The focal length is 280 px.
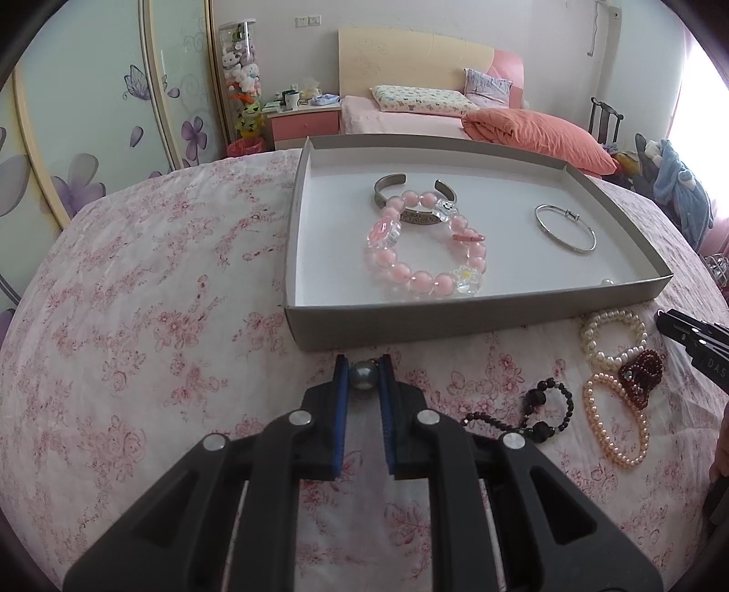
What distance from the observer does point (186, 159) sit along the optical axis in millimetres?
1187

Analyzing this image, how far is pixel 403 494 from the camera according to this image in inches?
3.70

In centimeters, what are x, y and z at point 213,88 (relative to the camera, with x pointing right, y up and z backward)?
(-106.6, 148.9, -135.5)

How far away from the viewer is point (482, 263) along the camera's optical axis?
16.3cm

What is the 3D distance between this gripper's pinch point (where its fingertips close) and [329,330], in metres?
0.027

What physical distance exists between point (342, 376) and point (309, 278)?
7.8cm

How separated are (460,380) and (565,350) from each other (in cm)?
7.5

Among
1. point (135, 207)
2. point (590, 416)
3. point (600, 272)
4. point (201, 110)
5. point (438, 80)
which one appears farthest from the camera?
point (438, 80)

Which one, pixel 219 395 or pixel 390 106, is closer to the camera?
pixel 219 395

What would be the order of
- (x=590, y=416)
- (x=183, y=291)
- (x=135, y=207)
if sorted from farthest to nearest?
(x=135, y=207)
(x=183, y=291)
(x=590, y=416)

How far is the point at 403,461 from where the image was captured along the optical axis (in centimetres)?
6.1

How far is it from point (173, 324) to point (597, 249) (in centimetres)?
35.6

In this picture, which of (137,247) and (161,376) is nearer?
(161,376)

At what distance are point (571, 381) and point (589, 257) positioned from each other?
137mm

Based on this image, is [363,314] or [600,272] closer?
[363,314]

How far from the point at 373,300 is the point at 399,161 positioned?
0.178 meters

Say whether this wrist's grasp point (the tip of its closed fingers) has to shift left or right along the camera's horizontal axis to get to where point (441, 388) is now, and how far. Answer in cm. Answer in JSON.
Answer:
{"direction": "right", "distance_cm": 3.7}

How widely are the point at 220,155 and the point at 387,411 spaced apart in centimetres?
220.1

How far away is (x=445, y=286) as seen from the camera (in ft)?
0.495

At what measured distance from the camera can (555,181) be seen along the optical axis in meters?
0.277

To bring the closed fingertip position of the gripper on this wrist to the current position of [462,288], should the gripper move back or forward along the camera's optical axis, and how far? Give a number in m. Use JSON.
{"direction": "forward", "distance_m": 0.024}

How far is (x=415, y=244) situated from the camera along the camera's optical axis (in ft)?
0.613

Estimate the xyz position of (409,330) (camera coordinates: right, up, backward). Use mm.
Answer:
(22, -15, -128)

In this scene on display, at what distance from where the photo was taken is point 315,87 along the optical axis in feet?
4.973

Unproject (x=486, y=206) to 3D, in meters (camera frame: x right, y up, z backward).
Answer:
(0.110, 0.080, -0.223)

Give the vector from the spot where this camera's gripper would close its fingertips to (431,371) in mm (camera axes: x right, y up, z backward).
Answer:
(34, -1, 0)

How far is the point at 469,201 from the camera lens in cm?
22.7
